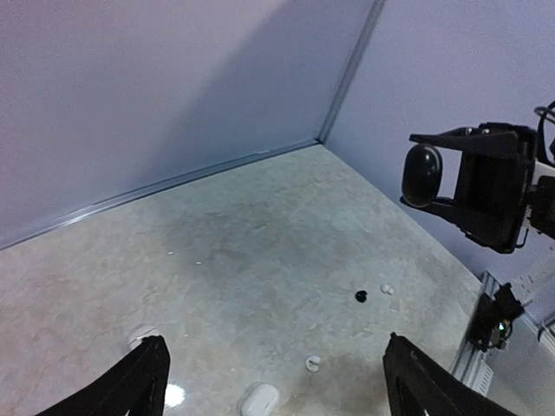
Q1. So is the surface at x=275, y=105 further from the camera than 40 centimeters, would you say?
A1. yes

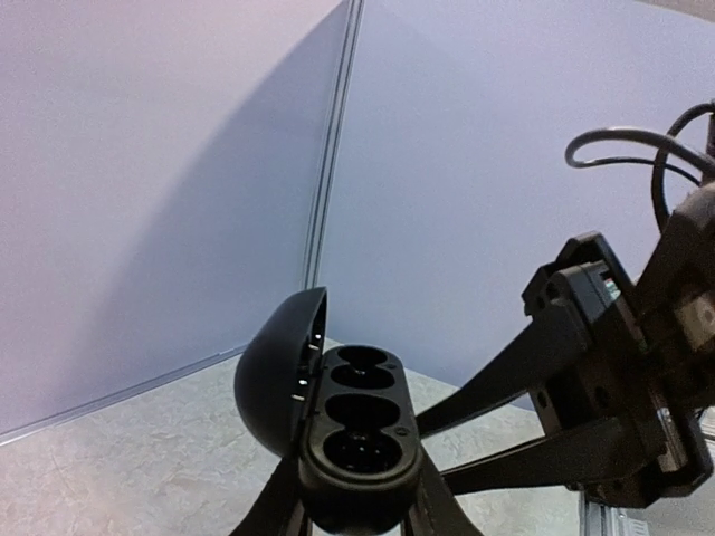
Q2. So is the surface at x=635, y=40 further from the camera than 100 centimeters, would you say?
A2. no

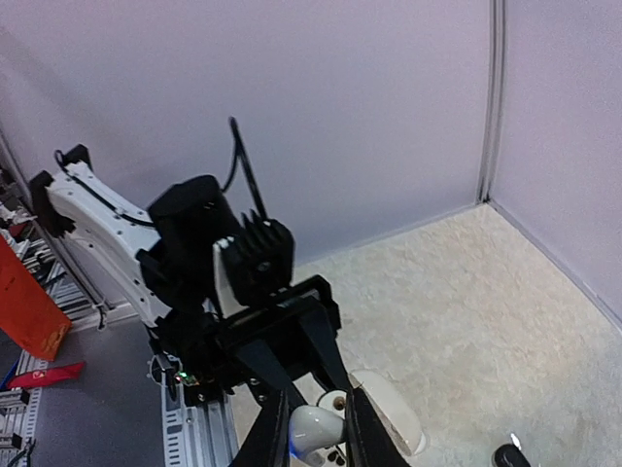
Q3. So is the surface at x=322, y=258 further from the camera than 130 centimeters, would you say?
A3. no

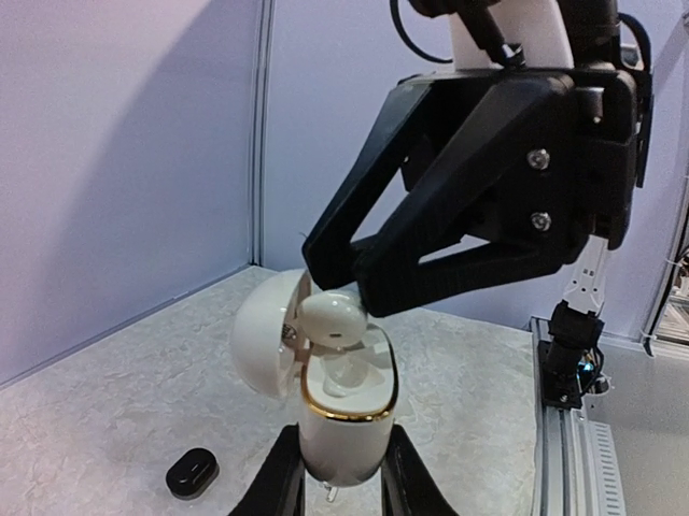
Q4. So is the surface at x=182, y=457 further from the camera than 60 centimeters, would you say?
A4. no

